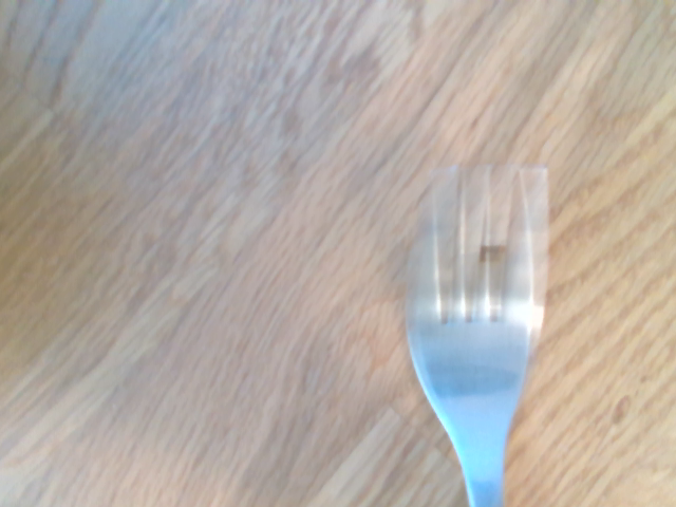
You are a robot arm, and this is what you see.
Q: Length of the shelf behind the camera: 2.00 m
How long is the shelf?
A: 2.00 m
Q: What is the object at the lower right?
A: It is a silver metal fork.
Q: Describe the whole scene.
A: A shiny metal fork lies on a wooden surface with visible grain, its tines pointing toward the top of the picture. The image is blurry, and nothing else is on the surface in view.
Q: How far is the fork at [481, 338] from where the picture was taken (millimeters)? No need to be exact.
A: 143
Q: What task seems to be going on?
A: No clear task is visible, though the camera may be moving to pick up the fork.
